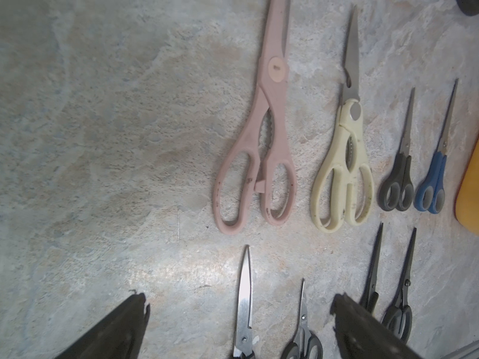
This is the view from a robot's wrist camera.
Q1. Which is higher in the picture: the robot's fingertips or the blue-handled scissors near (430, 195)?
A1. the blue-handled scissors near (430, 195)

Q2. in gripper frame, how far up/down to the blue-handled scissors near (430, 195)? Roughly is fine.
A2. 4cm down

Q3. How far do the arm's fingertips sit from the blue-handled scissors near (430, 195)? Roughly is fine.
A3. approx. 31cm

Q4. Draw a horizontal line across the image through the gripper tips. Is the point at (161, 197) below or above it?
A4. above

